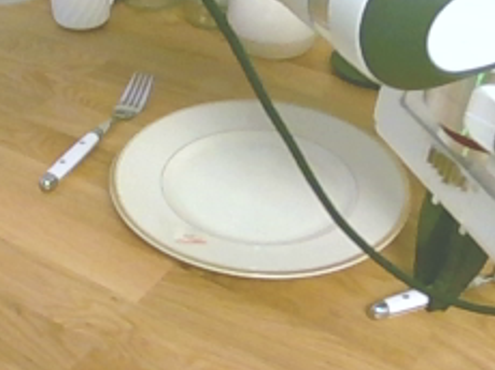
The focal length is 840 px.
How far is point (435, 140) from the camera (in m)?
0.550
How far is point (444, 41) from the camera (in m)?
0.386
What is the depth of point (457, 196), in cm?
54.0
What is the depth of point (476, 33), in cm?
38.8
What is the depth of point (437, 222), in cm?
58.1
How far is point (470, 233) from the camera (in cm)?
54.7
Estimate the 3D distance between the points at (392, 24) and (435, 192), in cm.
21.2
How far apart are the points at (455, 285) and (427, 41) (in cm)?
25.4
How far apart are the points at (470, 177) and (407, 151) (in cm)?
6.9
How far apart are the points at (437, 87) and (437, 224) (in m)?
0.194
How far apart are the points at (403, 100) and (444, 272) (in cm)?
12.3
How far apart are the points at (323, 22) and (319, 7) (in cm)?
0.8
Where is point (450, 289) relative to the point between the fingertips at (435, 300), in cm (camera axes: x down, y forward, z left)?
-1.1, -3.5, 0.1
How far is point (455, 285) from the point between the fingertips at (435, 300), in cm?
4.0
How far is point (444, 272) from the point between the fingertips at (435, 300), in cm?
4.5
